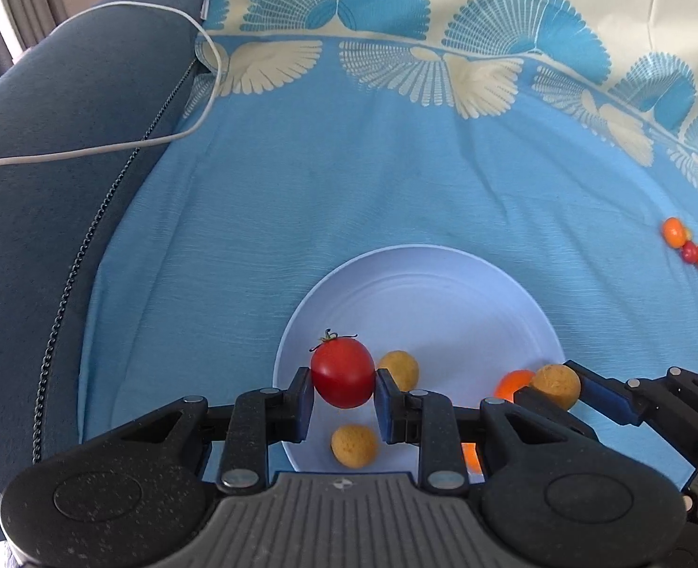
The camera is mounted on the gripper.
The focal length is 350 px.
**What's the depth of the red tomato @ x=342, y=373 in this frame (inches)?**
Around 5.2 in.

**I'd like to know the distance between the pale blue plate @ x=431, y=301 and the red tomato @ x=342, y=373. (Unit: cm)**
Around 12.4 cm.

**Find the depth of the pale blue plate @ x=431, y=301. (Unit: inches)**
Around 9.4 in.

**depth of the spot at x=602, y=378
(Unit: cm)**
Around 13.8 cm.

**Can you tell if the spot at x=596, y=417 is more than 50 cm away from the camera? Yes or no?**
No.

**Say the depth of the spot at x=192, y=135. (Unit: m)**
Around 0.313 m.

